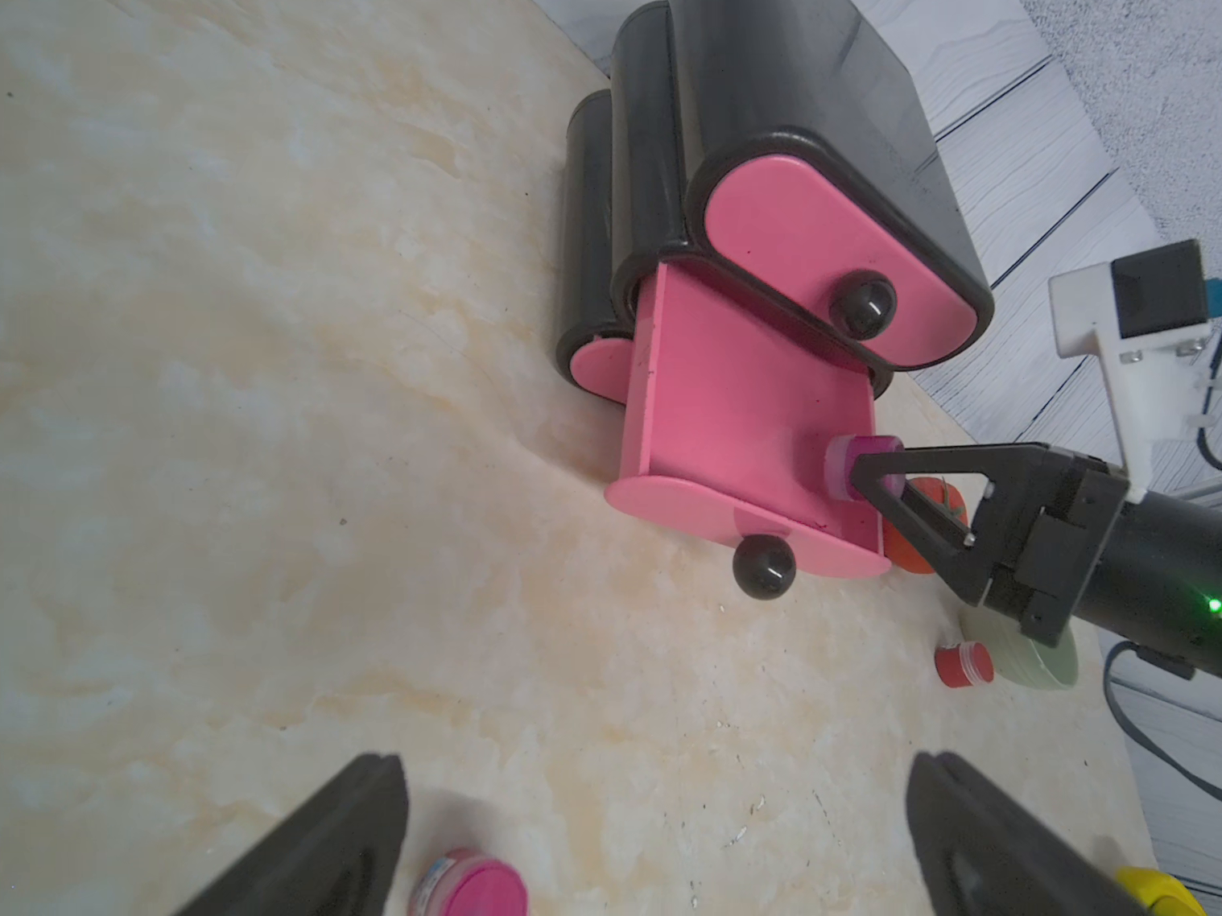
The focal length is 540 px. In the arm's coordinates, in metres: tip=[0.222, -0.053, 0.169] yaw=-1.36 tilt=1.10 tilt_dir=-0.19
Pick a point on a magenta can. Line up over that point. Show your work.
Magenta can: at (469, 884)
Spot straight below the gripper: (387, 767)
Offset right in the picture ≈ 0.025 m
Offset up in the picture ≈ -0.033 m
Picture right, in the arm's axes = (cos(yaw), sin(yaw)) = (cos(-1.36), sin(-1.36)) = (0.209, -0.978)
Picture up, in the arm's axes = (-sin(yaw), cos(yaw)) = (0.978, 0.209)
Move = offset right · picture right + offset up · picture up = 0.025 · (0.209, -0.978) + (-0.033) · (0.978, 0.209) = (-0.027, -0.031) m
Target = tip + move = (0.222, -0.053) + (-0.027, -0.031) = (0.195, -0.084) m
Length of the move = √((-0.027)² + (-0.031)²) = 0.041 m
Already lined up (within 0.02 m)? 0.041 ≥ 0.02, so no
